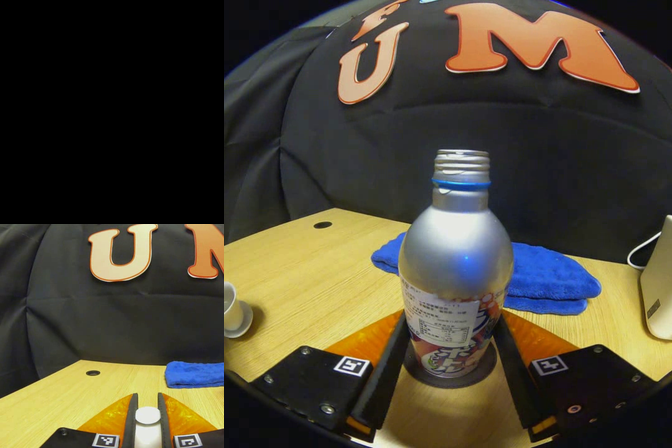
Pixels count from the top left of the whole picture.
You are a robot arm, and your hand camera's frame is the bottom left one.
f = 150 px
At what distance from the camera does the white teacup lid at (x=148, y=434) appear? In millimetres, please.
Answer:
approx. 78 millimetres
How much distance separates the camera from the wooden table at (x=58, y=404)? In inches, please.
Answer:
approx. 12.7 inches
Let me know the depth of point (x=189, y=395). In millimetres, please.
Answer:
approx. 330 millimetres
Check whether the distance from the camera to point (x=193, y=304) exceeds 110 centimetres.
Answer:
no
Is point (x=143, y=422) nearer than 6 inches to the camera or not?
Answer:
yes
